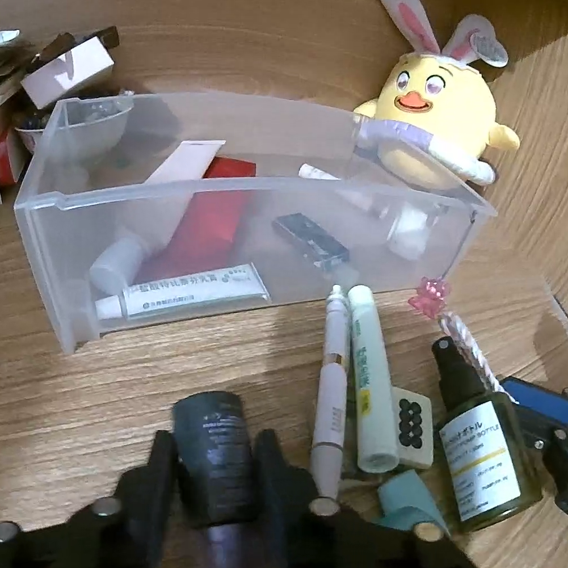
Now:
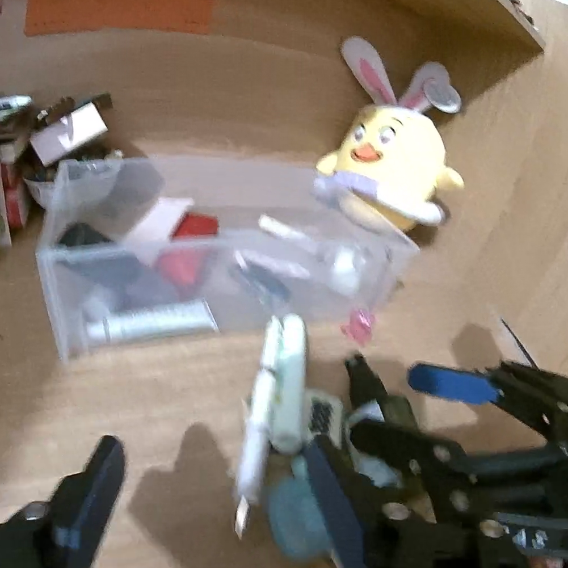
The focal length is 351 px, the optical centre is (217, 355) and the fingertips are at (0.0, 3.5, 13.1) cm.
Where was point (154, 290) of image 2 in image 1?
[183, 251]
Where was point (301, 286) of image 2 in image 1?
[358, 248]
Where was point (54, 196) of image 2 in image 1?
[48, 136]
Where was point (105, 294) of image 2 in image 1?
[119, 257]
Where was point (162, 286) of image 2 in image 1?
[193, 246]
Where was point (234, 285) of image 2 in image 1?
[282, 244]
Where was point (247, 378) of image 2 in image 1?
[311, 368]
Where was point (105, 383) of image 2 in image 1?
[122, 379]
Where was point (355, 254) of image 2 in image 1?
[428, 211]
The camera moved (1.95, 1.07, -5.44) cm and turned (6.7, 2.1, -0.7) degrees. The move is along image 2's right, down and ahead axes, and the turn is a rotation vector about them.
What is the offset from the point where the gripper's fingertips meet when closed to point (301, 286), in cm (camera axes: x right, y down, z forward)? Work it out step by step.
In image 1: (358, 248)
Lens distortion: too large to triangulate
Estimated depth ≈ 22.5 cm
Right of the camera ≈ 5.5 cm
Down from the camera ≈ -4.6 cm
From the fingertips = (right, down, depth) − fingertips = (5.5, -4.6, 22.5) − (0.0, 3.5, 13.1) = (5.5, -8.1, 9.4) cm
Would closing now pinch that exact spot? no
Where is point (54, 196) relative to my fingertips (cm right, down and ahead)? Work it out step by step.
In image 1: (48, 136)
Lens distortion: too large to triangulate
Estimated depth ≈ 19.4 cm
Right of the camera ≈ -10.6 cm
Down from the camera ≈ -10.4 cm
From the fingertips = (right, down, depth) − fingertips = (-10.6, -10.4, 19.4) − (0.0, 3.5, 13.1) = (-10.6, -13.9, 6.3) cm
Would closing now pinch that exact spot? no
